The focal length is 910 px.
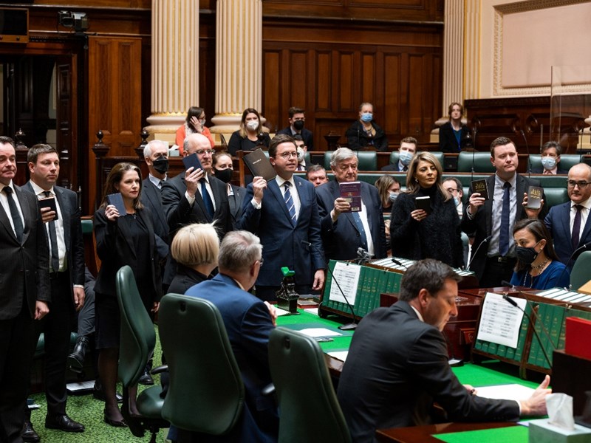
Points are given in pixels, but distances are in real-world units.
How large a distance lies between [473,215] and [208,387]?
2.57m

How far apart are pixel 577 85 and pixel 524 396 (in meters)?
8.05

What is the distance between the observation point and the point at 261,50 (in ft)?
37.1

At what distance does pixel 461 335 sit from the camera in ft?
11.0

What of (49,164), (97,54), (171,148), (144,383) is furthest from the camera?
(97,54)

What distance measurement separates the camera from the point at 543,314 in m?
3.09

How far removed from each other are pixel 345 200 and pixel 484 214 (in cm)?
86

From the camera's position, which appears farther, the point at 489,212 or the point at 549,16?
the point at 549,16

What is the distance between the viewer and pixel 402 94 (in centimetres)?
1272

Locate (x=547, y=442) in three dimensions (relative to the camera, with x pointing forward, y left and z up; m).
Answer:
(2.25, -0.63, -0.55)

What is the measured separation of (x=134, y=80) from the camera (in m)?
11.1

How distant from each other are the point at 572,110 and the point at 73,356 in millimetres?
6612

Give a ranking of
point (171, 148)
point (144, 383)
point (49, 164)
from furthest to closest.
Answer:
point (171, 148) → point (144, 383) → point (49, 164)

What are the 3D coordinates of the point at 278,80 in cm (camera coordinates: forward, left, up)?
(1224, 22, 190)

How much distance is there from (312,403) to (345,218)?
270cm

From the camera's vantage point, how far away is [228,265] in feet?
10.9

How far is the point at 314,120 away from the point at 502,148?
23.8 ft

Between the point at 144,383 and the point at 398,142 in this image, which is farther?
the point at 398,142

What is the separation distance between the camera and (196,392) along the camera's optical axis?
320cm

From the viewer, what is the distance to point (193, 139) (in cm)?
564

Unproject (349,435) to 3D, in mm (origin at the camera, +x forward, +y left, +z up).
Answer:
(2605, -156, -617)

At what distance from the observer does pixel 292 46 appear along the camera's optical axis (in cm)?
1224

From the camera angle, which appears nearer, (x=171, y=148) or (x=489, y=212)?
(x=489, y=212)
